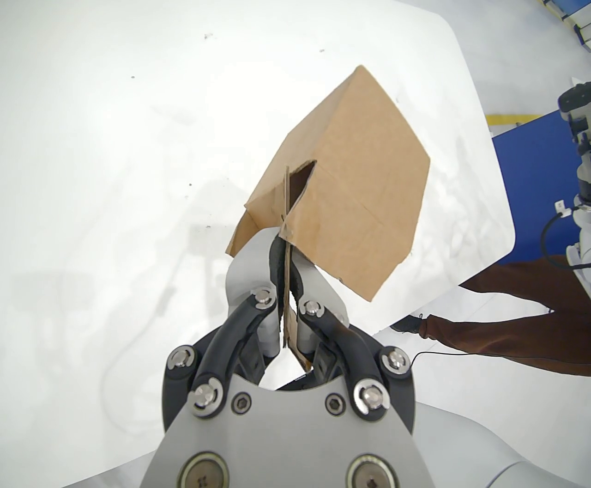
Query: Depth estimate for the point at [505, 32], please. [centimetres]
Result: 210.5 cm
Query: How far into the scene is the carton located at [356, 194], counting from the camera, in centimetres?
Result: 10.3 cm
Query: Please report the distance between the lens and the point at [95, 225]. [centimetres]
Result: 21.7 cm
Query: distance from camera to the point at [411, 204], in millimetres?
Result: 122 mm
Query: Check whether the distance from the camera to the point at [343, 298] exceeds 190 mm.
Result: Yep
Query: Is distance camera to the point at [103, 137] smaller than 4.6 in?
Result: Nope
